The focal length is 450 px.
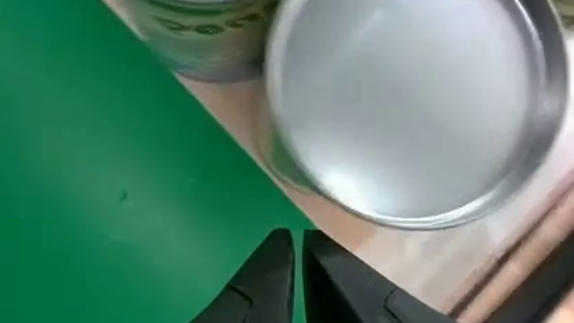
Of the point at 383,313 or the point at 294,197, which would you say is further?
the point at 294,197

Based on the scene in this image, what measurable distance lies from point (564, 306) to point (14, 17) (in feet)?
1.586

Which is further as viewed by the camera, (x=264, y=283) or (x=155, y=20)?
(x=155, y=20)

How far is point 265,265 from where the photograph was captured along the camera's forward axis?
3.29 inches

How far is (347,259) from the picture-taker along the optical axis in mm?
88

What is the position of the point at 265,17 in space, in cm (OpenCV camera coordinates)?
(-0.6, -3.7, 11.7)

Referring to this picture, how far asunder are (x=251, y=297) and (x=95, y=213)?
11.37 inches

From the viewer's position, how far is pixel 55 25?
0.326 metres

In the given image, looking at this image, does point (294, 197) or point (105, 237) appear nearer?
point (294, 197)

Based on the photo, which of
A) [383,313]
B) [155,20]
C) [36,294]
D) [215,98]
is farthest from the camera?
[36,294]

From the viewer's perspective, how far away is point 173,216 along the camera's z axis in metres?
0.331

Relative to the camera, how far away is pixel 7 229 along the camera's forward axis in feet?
1.043

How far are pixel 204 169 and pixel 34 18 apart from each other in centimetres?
16.6

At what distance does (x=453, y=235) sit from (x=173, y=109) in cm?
21.5

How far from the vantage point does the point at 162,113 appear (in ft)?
1.090

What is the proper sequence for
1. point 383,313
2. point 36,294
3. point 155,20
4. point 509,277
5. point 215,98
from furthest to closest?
point 509,277 > point 36,294 > point 215,98 > point 155,20 > point 383,313

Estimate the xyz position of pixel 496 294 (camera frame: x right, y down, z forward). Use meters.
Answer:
(0.162, 0.103, 0.357)

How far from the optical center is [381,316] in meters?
0.065

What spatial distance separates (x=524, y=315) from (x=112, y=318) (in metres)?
0.309

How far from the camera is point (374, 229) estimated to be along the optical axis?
0.658 ft

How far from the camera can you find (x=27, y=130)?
321 millimetres

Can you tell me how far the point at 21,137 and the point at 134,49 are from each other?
0.104 m

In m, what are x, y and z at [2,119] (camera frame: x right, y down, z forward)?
(-0.207, -0.031, 0.320)
